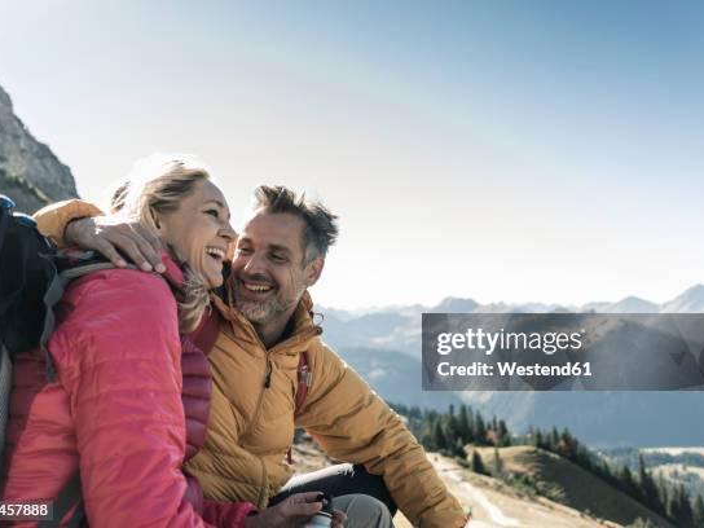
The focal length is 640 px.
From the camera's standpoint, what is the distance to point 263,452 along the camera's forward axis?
5.03 meters

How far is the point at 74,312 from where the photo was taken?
2.71 m

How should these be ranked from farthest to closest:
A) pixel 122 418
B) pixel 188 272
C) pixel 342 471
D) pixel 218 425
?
pixel 342 471 → pixel 218 425 → pixel 188 272 → pixel 122 418

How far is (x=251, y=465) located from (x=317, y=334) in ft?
4.07

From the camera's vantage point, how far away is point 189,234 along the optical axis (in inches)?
143

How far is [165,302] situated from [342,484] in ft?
11.3

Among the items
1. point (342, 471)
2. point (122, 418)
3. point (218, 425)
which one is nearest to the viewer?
point (122, 418)

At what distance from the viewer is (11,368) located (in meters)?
2.75

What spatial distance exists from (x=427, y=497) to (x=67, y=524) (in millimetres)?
3722

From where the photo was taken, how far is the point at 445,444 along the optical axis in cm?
6327

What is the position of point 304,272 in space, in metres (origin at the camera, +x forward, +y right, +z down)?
(6.37, -0.47, 0.08)

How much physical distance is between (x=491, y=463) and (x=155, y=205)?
5340 centimetres

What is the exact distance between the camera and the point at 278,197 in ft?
20.9

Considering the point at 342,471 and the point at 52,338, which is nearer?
the point at 52,338

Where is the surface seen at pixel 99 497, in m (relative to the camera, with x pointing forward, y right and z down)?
(2.60, -1.03, 0.95)

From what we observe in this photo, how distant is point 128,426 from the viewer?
260 cm

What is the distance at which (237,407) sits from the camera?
483cm

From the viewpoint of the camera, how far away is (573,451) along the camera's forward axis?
67238mm

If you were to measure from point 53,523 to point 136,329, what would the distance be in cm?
89

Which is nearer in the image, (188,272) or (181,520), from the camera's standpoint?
(181,520)

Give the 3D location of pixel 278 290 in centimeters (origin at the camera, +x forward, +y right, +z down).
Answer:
(581, -67, 24)

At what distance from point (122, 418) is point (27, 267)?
732 mm

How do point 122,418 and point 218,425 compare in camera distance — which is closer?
point 122,418
